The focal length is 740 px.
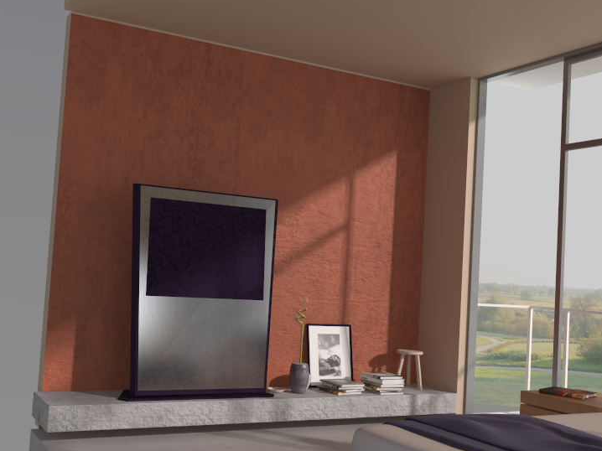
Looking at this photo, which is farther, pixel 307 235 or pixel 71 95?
pixel 307 235

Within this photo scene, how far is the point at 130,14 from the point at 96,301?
7.27 ft

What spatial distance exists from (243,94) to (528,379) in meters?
3.79

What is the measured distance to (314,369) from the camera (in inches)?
257

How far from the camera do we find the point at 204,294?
5674 millimetres

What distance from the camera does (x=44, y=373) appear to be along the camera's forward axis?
5500 millimetres

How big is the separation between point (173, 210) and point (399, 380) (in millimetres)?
2462

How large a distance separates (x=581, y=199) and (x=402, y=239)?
57.2ft

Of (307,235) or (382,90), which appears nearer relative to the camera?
(307,235)

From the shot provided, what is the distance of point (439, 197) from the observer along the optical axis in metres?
7.11

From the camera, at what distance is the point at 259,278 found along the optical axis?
233 inches

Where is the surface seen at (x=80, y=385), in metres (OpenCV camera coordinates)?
(-1.68, 1.21, 5.63)

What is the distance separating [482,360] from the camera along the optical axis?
75.3 feet

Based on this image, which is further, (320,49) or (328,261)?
(328,261)

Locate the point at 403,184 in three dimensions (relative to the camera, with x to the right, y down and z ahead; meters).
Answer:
(0.99, -0.40, 7.18)

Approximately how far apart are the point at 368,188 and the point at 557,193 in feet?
57.6

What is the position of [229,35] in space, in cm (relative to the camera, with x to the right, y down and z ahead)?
(-58, -155, 606)

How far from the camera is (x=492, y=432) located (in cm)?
326

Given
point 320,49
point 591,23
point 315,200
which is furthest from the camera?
point 315,200

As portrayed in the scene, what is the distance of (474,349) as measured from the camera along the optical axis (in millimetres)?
6756

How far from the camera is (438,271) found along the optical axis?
277 inches

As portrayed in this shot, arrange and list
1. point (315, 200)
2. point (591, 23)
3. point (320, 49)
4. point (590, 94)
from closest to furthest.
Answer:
point (591, 23)
point (320, 49)
point (315, 200)
point (590, 94)

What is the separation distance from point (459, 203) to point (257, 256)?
2082 millimetres
